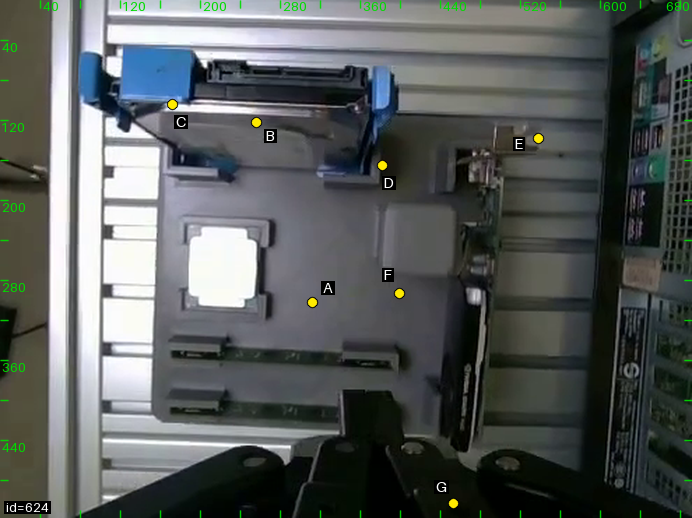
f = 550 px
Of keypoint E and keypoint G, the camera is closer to keypoint G.
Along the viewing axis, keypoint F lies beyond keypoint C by 15.7 cm.
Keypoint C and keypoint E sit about 25.1 cm from each other.
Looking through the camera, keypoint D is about 35.3 cm away.
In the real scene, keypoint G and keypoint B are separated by 17.1 cm, point to point.
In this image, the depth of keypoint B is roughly 22.1 cm.
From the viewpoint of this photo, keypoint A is 35.7 cm away.
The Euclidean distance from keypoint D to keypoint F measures 8.3 cm.
